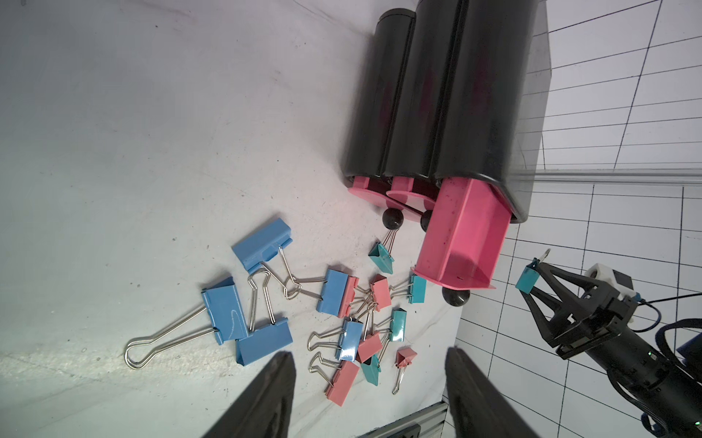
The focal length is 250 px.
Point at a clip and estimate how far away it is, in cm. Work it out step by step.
Position in the image: (257, 250)
Edges: (256, 231), (273, 257)
Size in pixels = √((273 - 256)² + (257 - 231)²) = 31 px
Actual size ≈ 3.0 cm
Distance from the camera = focal length × actual size / size in pixels = 250 × 3.0 / 31 = 24.2 cm
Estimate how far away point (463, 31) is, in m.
0.241
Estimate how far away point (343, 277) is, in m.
0.318
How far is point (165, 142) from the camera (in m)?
0.180
